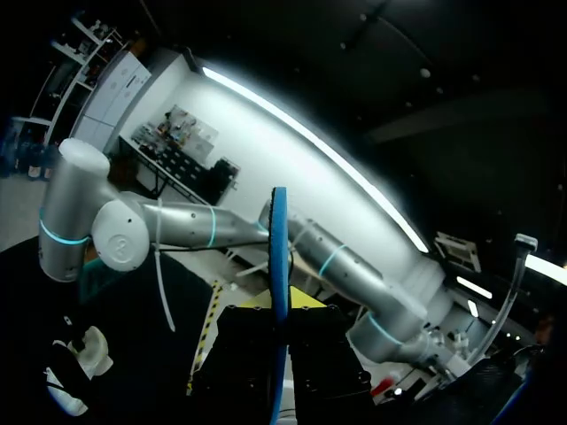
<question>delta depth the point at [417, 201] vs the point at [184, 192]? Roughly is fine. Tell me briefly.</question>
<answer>It's 0.4 m deeper.</answer>
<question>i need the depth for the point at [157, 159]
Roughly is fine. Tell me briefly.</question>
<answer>Depth: 2.4 m.</answer>
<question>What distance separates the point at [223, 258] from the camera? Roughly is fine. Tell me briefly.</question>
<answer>Roughly 3.0 m from the viewpoint.</answer>
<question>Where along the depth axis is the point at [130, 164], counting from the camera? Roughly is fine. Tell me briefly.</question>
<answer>About 2.5 m.</answer>
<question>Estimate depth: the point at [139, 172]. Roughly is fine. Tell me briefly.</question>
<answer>Roughly 2.8 m from the viewpoint.</answer>
